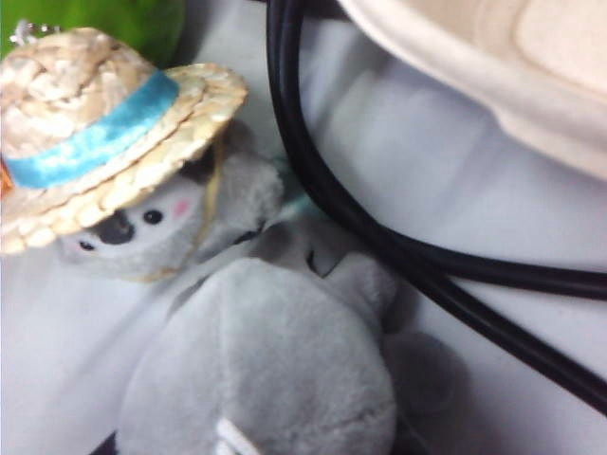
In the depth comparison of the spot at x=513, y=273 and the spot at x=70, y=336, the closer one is the spot at x=513, y=273.
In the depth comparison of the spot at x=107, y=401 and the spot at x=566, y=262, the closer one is the spot at x=566, y=262.
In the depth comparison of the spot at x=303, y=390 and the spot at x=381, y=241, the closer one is the spot at x=303, y=390.
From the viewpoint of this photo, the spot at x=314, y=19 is 15.9 centimetres away.
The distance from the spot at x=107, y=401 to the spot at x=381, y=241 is 10.2 centimetres.
